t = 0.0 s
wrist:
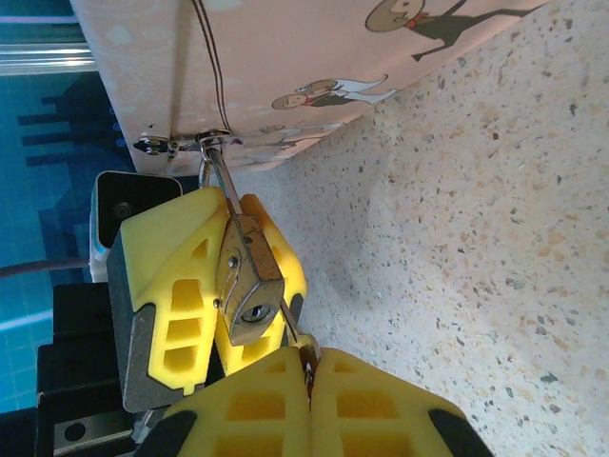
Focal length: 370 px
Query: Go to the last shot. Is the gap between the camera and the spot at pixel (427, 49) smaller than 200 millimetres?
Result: yes
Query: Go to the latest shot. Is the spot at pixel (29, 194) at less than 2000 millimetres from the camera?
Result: yes
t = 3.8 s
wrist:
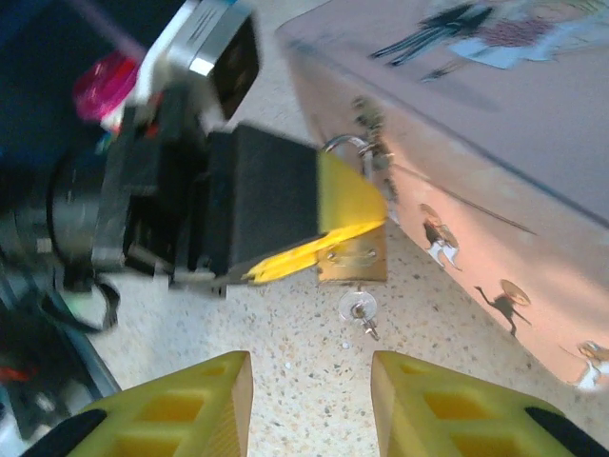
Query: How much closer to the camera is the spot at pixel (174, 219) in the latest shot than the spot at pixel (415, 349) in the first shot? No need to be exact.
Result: 30 millimetres
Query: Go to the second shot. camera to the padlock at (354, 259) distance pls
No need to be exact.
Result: 156 millimetres
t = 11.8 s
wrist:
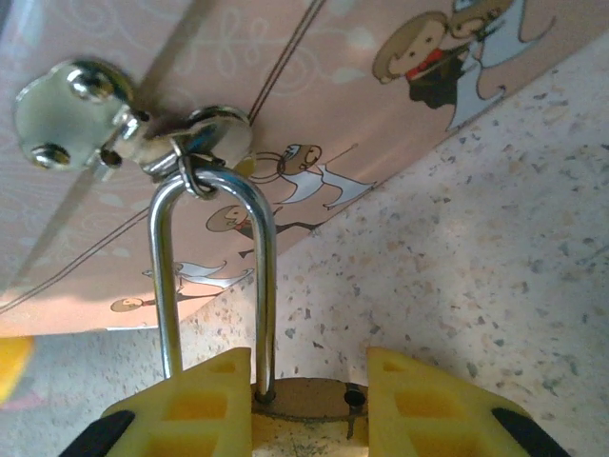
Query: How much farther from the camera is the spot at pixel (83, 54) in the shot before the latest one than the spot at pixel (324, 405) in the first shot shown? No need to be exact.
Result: 534 millimetres
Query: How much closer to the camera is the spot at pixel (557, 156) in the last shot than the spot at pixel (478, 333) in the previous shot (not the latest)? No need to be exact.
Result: 124 millimetres
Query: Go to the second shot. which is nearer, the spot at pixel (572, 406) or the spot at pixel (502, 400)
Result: the spot at pixel (502, 400)
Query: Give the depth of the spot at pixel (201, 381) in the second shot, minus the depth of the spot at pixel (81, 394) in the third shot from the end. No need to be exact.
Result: -58 millimetres
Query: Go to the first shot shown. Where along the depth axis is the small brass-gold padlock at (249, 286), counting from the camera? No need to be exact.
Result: 95 millimetres
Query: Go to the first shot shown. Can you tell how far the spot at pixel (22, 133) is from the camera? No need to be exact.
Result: 707 millimetres
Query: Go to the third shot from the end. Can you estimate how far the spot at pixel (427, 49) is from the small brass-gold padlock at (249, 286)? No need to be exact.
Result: 80 millimetres
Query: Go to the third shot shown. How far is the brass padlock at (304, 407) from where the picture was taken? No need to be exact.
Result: 81 millimetres
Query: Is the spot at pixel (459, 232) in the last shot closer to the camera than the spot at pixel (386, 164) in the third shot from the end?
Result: yes
